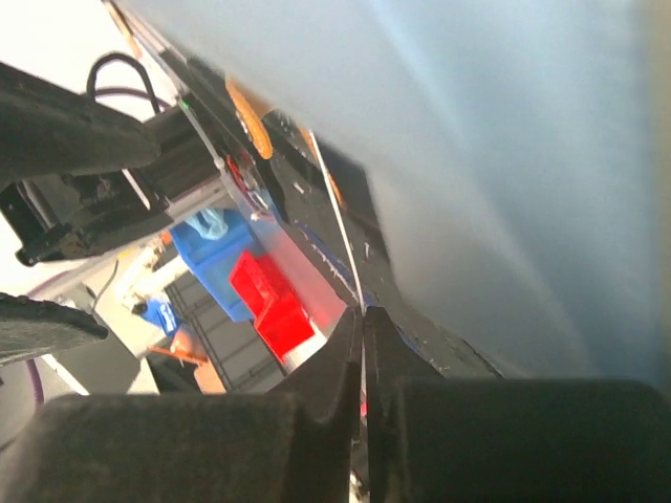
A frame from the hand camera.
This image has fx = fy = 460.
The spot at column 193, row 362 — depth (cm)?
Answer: 258.1 cm.
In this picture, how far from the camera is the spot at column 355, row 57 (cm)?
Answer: 9.0 cm.
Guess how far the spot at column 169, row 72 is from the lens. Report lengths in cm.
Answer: 40.7 cm.
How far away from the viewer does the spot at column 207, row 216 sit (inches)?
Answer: 30.2 in.
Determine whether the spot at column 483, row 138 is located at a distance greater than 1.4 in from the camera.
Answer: Yes.
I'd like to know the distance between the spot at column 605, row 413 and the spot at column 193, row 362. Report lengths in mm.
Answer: 2741 mm.
